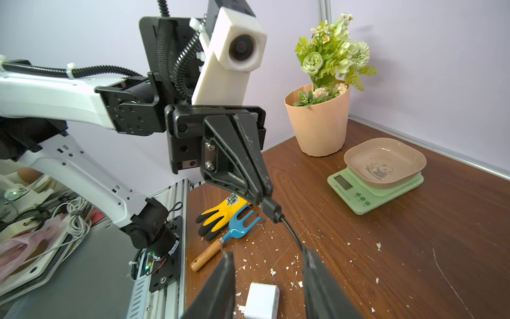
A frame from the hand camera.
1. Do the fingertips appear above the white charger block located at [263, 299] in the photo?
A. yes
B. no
A.
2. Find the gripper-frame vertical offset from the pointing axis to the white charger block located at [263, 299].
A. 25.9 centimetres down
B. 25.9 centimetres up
A.
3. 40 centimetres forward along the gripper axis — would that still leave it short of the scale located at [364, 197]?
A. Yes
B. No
B.
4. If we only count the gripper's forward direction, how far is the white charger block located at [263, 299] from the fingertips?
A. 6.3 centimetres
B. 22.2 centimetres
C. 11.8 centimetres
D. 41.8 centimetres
C.
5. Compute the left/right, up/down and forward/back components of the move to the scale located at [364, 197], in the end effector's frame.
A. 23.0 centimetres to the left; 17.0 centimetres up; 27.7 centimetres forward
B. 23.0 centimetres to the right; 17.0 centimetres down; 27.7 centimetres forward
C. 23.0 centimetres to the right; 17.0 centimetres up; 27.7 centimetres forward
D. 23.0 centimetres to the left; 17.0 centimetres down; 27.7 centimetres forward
B.
